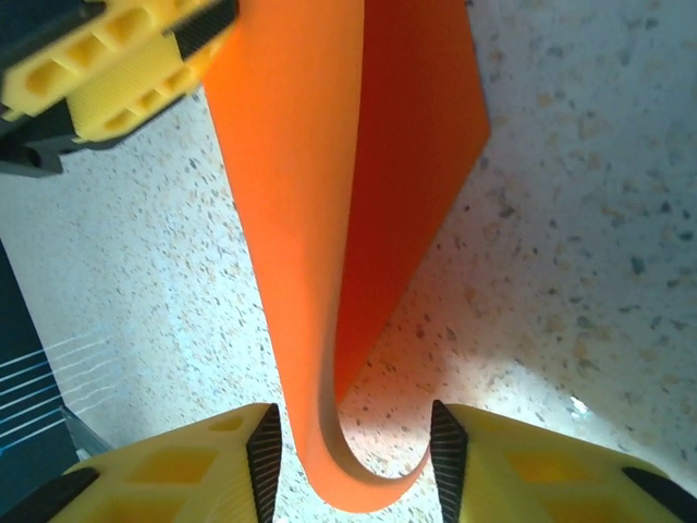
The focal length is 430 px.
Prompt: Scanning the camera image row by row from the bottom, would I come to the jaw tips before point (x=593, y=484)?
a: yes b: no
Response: b

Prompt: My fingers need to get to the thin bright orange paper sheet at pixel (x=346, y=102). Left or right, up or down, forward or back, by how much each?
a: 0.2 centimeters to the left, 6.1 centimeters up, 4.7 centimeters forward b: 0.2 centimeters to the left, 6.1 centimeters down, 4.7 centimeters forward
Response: a

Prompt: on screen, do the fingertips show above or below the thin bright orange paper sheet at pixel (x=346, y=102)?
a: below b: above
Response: a

